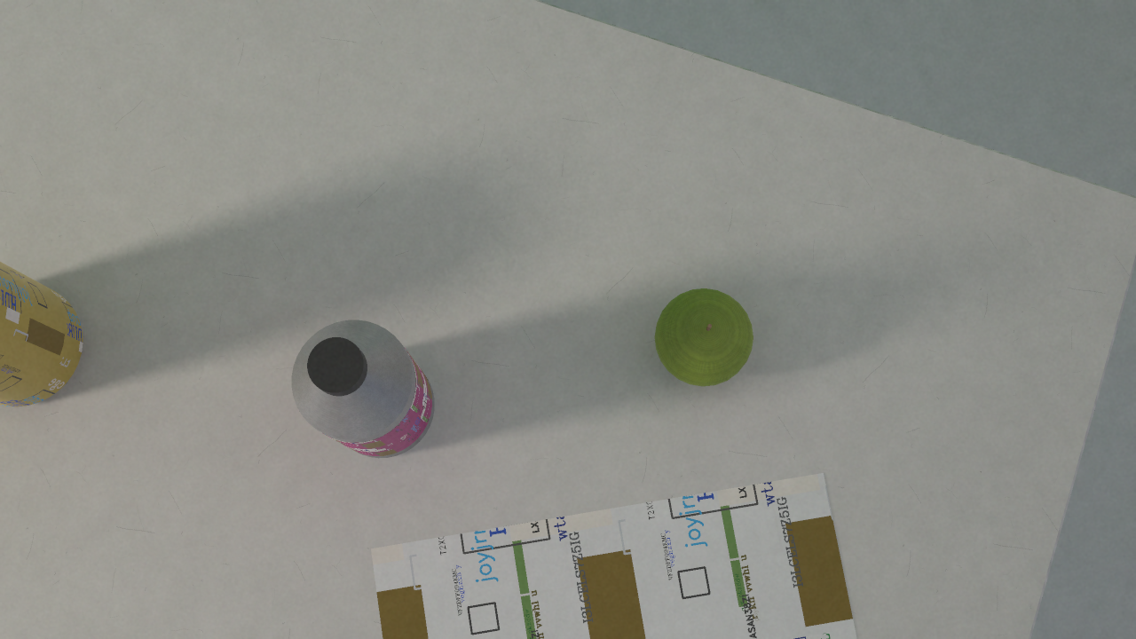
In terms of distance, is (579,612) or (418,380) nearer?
(418,380)

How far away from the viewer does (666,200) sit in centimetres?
88.0

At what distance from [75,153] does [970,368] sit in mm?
621

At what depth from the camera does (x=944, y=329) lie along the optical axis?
86.1cm

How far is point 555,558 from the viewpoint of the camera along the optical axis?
32.81 inches

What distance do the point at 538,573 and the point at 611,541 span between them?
5.1 cm

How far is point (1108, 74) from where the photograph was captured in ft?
5.086

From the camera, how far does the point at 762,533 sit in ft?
2.742

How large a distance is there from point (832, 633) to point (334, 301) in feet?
1.278

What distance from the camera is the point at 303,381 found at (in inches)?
28.46

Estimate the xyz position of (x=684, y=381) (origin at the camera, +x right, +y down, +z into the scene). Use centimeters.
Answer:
(7.4, 3.9, 82.7)

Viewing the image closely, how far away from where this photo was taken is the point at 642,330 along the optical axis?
86.2 centimetres

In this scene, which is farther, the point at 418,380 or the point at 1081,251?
the point at 1081,251

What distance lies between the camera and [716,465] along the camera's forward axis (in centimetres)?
84.5

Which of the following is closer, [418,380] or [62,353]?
[418,380]

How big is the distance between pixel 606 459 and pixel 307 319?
8.66 inches

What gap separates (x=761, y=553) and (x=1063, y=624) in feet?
2.465

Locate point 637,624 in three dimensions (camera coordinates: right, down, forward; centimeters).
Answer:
(4.4, 19.4, 82.5)

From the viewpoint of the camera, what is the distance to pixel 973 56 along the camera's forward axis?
5.104 ft

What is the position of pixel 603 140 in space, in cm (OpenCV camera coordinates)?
(2.4, -12.2, 88.8)

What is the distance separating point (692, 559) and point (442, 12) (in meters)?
0.412
